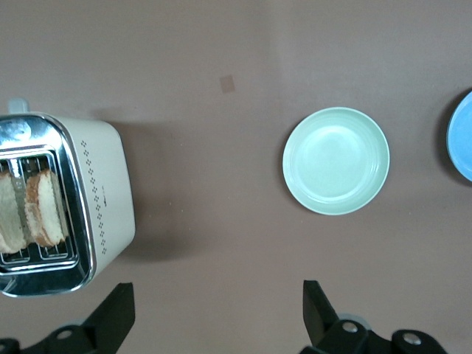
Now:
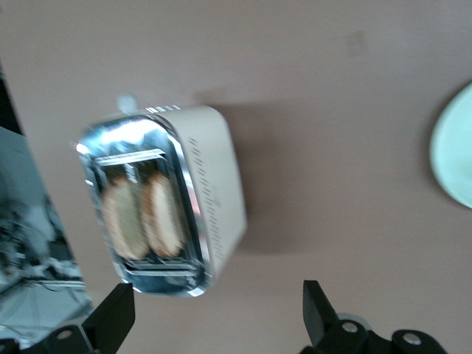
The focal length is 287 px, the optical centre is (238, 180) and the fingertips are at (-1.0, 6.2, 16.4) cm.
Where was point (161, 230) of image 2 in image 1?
[43, 218]
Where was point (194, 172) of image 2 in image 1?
[82, 170]
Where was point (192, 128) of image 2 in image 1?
[84, 133]
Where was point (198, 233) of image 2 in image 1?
[81, 226]
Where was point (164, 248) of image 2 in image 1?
[44, 235]
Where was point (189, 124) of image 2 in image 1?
[81, 129]
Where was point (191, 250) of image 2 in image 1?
[72, 244]
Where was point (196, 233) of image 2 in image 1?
[79, 226]
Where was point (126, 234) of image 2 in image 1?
[3, 225]
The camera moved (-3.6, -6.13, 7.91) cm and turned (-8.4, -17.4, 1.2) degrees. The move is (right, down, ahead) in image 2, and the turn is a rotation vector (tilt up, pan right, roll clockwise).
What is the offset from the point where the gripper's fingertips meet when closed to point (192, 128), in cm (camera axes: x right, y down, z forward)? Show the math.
Same point in image 1: (84, 133)
Lens distortion: small
Corrected for the turn = (84, 133) rotated by (8.4, 17.4, -1.2) degrees = (179, 98)
Shift in y = 98 - 128 = -30 px
Pixels from centre = 98 - 180 = -82 px
Depth = (focal length * move down - pixels from centre * move ahead) / shift = (287 * (-6.13) - (-82) * 7.91) / (-30) = (-1759.31 - (-648.62)) / (-30) = -1110.69 / (-30) = 37.0 cm
Right of the camera = (x - centre x) * depth / focal length = (192 - 238) * 37.0 / 287 = -5.9 cm
Down from the camera = (y - centre y) * depth / focal length = (128 - 180) * 37.0 / 287 = -6.7 cm
From the fingertips = (right, down, depth) - fingertips = (-5.9, -6.7, 37.0) - (-1.0, 6.2, 16.4) = (-4.9, -12.9, 20.6) cm
Between the fingers? no
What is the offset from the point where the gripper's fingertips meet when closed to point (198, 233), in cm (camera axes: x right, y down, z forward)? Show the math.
Same point in image 1: (81, 226)
Lens distortion: small
Corrected for the turn = (81, 226) rotated by (8.4, 17.4, -1.2) degrees = (182, 183)
Shift in y = 183 - 233 = -50 px
Pixels from centre = 183 - 180 = 3 px
Depth = (focal length * move down - pixels from centre * move ahead) / shift = (287 * (-6.13) - 3 * 7.91) / (-50) = (-1759.31 - 23.73) / (-50) = -1783.04 / (-50) = 35.7 cm
Right of the camera = (x - centre x) * depth / focal length = (198 - 238) * 35.7 / 287 = -5.0 cm
Down from the camera = (y - centre y) * depth / focal length = (233 - 180) * 35.7 / 287 = 6.6 cm
From the fingertips = (right, down, depth) - fingertips = (-5.0, 6.6, 35.7) - (-1.0, 6.2, 16.4) = (-4.0, 0.4, 19.3) cm
Between the fingers? no
